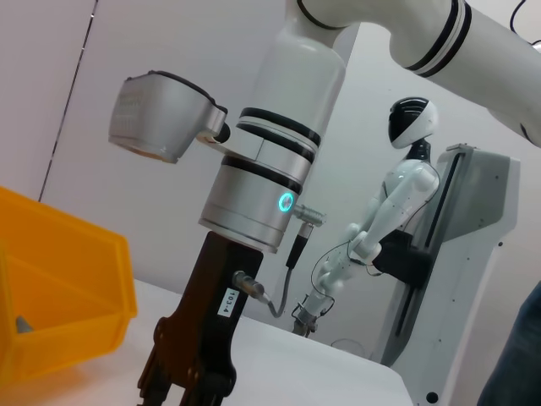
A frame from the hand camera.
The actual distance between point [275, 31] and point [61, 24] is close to 0.310 meters.
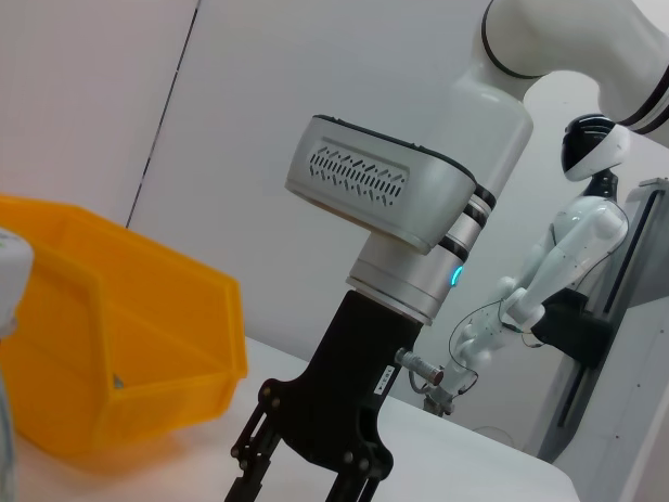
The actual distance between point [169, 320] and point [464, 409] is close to 1.921 meters.
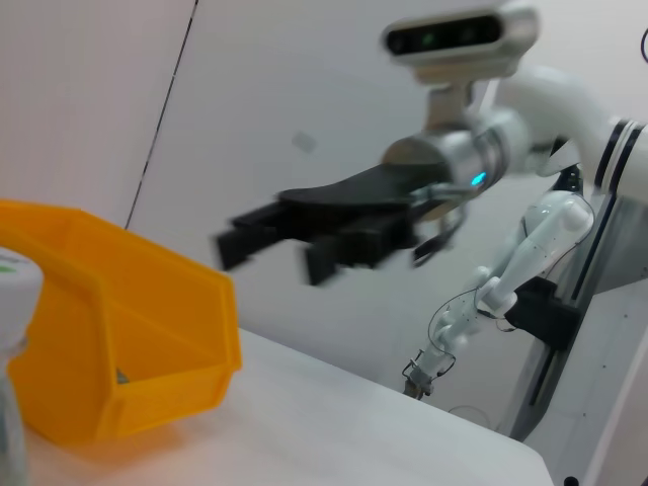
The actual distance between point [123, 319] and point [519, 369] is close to 1.948 meters.
